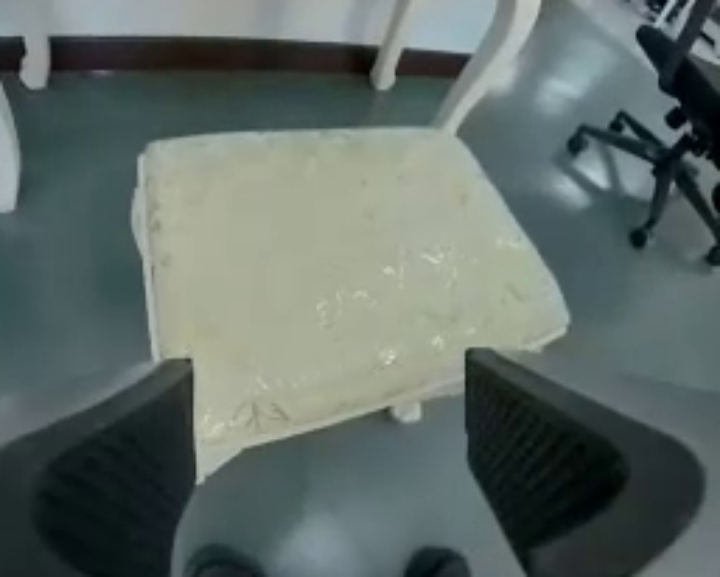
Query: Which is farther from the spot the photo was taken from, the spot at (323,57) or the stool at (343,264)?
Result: I think the spot at (323,57).
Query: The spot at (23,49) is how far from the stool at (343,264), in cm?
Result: 99.8 centimetres
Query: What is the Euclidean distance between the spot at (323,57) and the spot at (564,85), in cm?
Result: I get 116.0 centimetres.
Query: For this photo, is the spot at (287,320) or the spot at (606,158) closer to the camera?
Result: The spot at (287,320) is closer to the camera.
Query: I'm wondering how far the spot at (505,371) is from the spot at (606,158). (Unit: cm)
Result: Approximately 163.6 centimetres.
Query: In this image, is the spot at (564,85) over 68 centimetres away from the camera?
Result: yes
